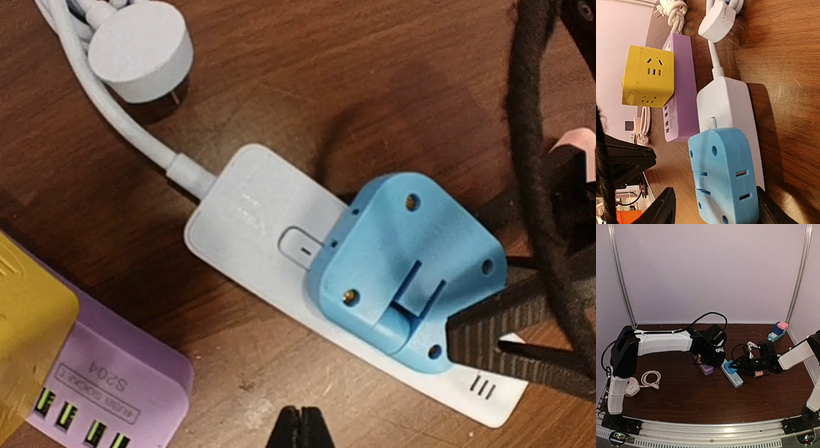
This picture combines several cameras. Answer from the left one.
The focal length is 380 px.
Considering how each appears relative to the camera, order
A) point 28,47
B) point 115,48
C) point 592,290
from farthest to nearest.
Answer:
point 28,47
point 115,48
point 592,290

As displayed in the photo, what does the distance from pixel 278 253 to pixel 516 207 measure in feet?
0.318

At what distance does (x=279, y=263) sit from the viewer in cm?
12.9

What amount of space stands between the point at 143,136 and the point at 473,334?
12.6 centimetres

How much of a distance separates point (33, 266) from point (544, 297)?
0.147 metres

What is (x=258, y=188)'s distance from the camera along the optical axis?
0.129 metres

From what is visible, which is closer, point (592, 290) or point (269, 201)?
point (592, 290)

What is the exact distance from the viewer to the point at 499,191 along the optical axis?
0.605 ft

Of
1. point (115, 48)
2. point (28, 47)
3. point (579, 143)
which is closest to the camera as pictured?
point (115, 48)

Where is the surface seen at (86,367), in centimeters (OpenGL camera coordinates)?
(-7.2, -4.8, -11.0)

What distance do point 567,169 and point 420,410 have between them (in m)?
0.133

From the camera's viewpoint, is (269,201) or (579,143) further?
(579,143)

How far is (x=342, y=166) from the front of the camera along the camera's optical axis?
164 millimetres

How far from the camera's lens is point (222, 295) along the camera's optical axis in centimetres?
15.2

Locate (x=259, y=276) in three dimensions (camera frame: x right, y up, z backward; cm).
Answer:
(-1.3, -1.8, -12.8)

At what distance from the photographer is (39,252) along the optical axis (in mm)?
134

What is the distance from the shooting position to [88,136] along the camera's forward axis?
14.0 cm

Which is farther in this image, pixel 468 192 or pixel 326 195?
pixel 468 192

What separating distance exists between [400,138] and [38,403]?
0.188m

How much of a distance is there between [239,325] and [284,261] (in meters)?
0.042

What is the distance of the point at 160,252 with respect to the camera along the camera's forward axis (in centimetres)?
14.6

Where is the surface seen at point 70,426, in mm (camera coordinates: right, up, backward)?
(-82, -72, -107)

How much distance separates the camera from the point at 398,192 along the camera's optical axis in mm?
119
